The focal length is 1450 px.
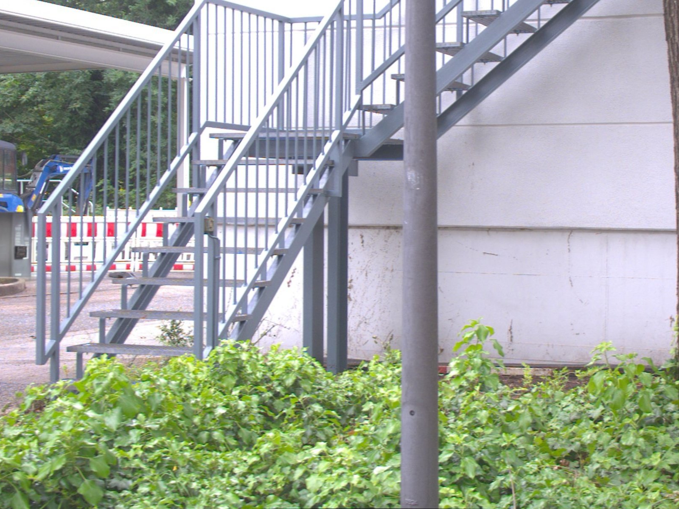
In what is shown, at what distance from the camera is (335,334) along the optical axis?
11.2 metres

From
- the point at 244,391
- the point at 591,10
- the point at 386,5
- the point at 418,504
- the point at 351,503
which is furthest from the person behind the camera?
the point at 386,5

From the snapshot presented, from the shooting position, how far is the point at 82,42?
29152 millimetres

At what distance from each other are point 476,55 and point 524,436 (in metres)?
4.49

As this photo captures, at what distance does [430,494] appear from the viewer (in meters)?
4.00

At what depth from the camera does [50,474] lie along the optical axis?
5.00 meters

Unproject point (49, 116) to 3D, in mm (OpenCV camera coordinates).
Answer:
(-9491, -4471, 47628)

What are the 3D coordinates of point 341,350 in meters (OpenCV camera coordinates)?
(0.02, 0.68, 10.39)

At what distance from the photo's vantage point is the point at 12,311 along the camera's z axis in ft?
58.5

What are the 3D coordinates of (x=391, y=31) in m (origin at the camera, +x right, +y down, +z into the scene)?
(0.39, -1.68, 10.97)

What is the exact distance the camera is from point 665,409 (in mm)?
5795

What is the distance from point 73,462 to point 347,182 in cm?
505

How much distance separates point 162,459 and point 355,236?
5.09 meters

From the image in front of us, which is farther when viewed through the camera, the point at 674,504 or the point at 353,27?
the point at 353,27

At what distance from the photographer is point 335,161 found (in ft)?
30.7

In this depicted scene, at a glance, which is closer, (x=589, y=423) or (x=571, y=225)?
(x=589, y=423)

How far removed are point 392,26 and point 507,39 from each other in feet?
5.62

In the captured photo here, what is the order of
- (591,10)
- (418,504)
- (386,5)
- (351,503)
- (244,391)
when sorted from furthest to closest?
1. (386,5)
2. (591,10)
3. (244,391)
4. (351,503)
5. (418,504)

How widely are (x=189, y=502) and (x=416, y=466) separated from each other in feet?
2.54

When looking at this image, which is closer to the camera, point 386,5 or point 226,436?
point 226,436

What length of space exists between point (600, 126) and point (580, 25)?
2.46 ft

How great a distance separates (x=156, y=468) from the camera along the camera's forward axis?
5.31 meters

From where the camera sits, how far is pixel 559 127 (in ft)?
34.5
